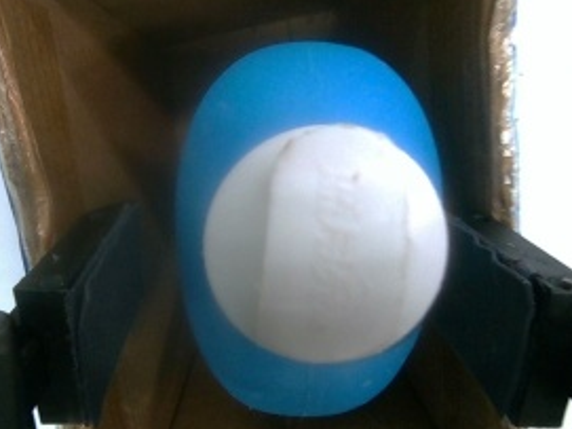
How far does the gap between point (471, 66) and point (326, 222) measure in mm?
59

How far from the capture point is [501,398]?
0.258 feet

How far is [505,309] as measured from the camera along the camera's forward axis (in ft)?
0.249

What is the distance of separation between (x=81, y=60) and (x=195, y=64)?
118 mm

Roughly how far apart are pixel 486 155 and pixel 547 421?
4.7 cm

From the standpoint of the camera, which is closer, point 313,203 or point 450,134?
point 313,203

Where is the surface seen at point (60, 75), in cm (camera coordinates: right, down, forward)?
(-5.7, -3.5, 11.0)

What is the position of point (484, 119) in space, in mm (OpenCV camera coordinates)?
(41, -20, 100)

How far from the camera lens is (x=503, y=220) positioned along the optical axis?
8.9 cm

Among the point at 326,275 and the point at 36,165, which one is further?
the point at 36,165

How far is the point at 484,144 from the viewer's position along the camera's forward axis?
96 mm

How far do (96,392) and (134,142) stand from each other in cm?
10.9

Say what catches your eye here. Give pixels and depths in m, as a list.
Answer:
- blue-white ball [313, 244]: 0.068 m

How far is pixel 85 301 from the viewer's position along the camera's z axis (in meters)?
0.067

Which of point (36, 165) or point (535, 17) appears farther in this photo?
point (535, 17)

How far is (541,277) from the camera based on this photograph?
72mm

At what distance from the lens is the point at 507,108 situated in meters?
0.098

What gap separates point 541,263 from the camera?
0.247 ft
